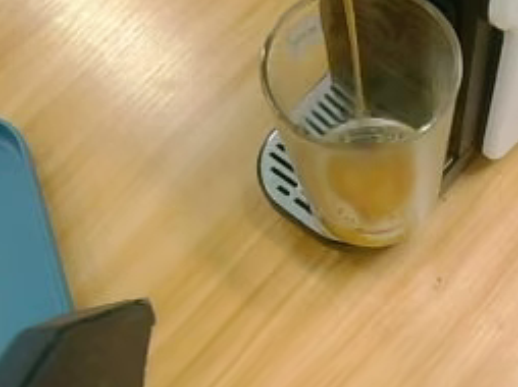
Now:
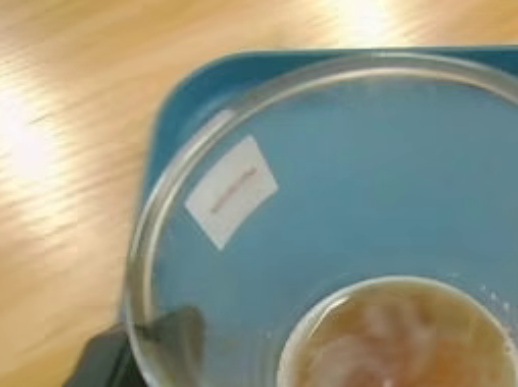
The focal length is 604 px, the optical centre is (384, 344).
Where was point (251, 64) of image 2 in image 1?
out of view
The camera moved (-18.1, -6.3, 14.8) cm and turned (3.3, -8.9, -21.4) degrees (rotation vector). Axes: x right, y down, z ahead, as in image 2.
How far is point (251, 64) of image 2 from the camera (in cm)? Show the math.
Same point in image 1: out of view, so can't triangulate
Depth by eye ~ 22.4 cm
